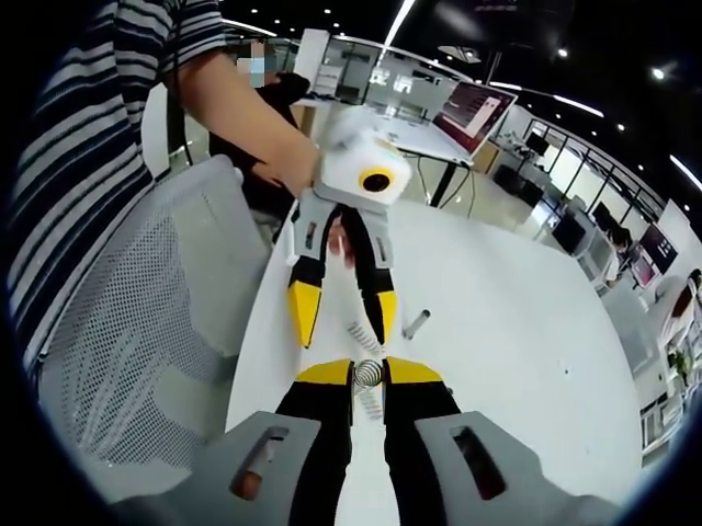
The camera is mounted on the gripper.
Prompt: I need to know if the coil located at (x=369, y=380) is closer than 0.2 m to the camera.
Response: Yep

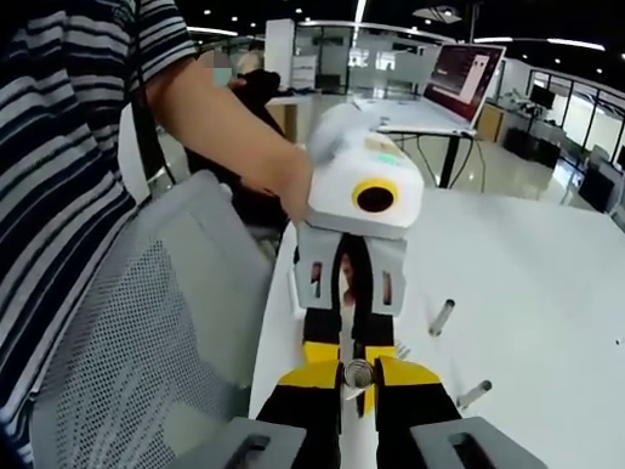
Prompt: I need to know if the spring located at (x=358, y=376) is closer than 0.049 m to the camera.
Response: Nope

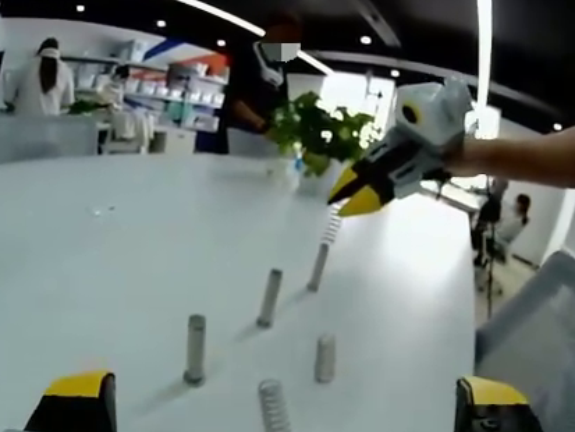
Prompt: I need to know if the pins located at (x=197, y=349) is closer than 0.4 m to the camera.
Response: Yep

